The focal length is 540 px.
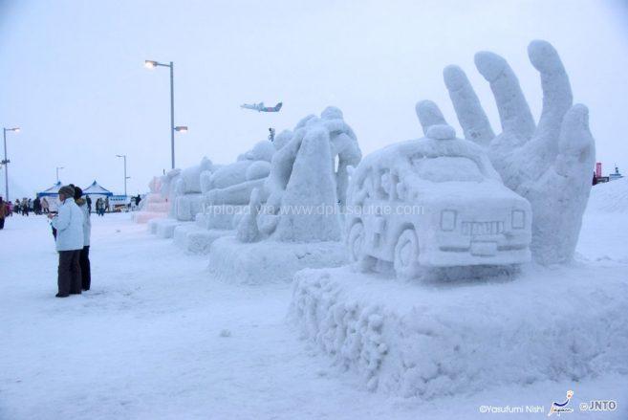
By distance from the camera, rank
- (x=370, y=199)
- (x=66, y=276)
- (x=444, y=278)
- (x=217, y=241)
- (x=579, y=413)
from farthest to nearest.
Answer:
(x=217, y=241) → (x=66, y=276) → (x=370, y=199) → (x=444, y=278) → (x=579, y=413)

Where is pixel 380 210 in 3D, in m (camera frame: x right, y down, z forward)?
(0.55, 0.01, 4.36)

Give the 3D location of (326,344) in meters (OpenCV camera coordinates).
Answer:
(0.10, 1.04, 4.14)

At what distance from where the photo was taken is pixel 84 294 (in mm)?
7344

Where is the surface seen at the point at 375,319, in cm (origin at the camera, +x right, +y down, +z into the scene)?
(39, 70, 345)

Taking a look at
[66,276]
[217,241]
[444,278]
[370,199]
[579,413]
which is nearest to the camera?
[579,413]

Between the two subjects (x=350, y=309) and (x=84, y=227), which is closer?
(x=350, y=309)

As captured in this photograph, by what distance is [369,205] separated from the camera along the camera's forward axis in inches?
181

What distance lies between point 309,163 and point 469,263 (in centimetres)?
413

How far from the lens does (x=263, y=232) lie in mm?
8016

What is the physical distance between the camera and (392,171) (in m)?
4.22

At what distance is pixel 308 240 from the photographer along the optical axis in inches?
303

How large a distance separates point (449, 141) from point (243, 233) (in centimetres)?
468

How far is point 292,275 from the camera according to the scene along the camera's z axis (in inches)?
286

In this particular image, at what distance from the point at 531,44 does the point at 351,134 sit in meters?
4.12

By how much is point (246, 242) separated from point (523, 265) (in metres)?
4.86

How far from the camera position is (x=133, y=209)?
4128cm

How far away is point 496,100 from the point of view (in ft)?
16.8

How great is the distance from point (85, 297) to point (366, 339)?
496 centimetres

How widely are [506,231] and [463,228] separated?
36cm

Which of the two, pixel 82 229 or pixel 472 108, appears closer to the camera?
pixel 472 108

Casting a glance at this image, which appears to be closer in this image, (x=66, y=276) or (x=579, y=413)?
(x=579, y=413)

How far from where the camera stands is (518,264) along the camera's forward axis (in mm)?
3982
